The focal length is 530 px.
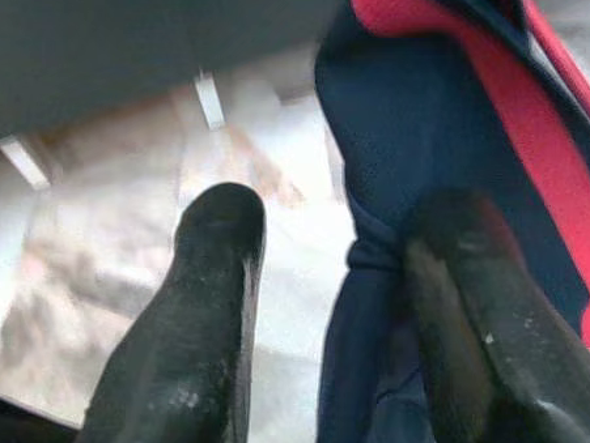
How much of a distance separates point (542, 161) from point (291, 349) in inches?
27.76

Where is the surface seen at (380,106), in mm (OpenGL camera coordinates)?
(17, 23, -106)

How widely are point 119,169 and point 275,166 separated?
0.309 m

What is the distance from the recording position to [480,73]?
0.341ft

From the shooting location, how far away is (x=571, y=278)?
12.7 cm

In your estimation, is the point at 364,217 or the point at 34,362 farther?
the point at 34,362

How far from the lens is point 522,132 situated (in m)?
0.110

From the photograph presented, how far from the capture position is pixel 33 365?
808 millimetres

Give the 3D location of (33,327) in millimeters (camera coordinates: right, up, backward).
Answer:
(-424, -172, -845)

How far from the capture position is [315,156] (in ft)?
3.265

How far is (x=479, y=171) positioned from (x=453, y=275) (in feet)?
0.142

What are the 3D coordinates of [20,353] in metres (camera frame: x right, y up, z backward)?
(-0.433, -0.208, -0.821)

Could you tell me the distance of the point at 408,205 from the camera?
0.103m

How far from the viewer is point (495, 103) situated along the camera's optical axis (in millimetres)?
107

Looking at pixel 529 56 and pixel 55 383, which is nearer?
pixel 529 56

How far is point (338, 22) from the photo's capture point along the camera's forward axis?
0.347 ft

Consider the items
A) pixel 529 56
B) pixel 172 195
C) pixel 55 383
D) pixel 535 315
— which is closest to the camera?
pixel 535 315

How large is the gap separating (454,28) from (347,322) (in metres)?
0.059

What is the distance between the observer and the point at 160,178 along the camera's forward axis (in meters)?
0.996

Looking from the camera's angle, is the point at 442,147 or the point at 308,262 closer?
the point at 442,147

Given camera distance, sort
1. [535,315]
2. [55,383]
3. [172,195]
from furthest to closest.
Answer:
[172,195] → [55,383] → [535,315]

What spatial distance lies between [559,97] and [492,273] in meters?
0.051

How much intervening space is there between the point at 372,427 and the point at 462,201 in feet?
0.146
